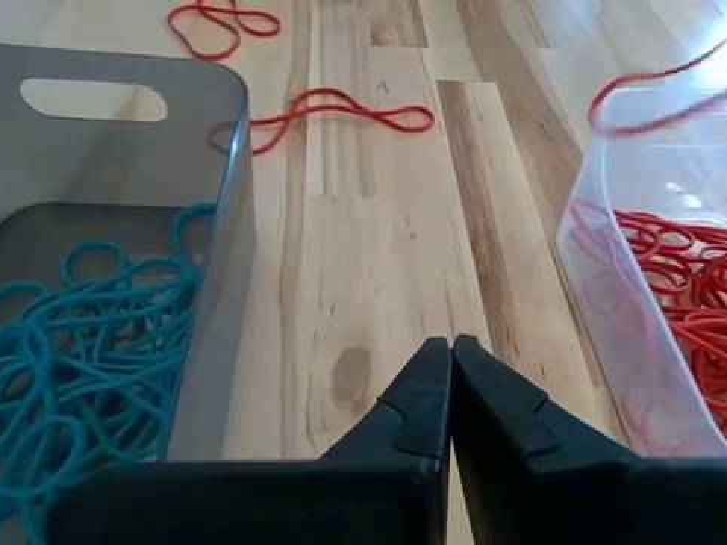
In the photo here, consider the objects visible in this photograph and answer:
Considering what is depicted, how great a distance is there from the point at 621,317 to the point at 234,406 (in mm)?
165

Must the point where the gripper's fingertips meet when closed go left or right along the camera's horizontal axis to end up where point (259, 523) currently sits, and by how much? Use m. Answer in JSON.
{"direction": "left", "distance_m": 0.028}

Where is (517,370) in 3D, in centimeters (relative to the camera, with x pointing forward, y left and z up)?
(21.8, -7.0, -4.4)

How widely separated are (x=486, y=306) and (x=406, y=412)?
178mm

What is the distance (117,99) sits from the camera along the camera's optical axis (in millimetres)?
312

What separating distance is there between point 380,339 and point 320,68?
0.693 feet

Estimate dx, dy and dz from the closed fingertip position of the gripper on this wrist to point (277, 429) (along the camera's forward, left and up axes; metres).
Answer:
(0.092, 0.054, -0.044)

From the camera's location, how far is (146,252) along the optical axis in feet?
0.80

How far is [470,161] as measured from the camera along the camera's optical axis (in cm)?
29.7

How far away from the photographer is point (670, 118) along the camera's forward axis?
8.87 inches

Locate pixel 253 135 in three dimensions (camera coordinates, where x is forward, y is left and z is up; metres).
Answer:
(0.300, 0.064, 0.082)

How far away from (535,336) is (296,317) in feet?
0.37

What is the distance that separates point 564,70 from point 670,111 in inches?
6.29

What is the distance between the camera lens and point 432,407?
0.227 feet

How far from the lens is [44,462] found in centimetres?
16.8

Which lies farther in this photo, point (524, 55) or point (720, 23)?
point (720, 23)

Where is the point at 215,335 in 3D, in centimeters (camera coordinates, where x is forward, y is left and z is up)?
(16.6, 4.8, -2.1)

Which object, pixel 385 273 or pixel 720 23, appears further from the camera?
pixel 720 23

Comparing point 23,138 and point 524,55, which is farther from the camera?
point 524,55

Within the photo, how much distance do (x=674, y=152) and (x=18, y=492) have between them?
32.1 centimetres

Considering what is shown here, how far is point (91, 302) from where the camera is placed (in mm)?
212

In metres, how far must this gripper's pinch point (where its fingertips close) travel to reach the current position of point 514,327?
0.13

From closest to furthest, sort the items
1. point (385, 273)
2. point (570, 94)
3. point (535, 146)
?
1. point (385, 273)
2. point (535, 146)
3. point (570, 94)

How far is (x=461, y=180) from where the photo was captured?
0.939ft

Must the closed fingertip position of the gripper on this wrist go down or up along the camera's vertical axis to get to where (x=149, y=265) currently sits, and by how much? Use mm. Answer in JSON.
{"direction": "up", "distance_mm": 22}

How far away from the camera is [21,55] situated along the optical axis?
0.20m

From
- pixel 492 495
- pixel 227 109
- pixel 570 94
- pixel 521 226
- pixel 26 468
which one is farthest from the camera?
pixel 570 94
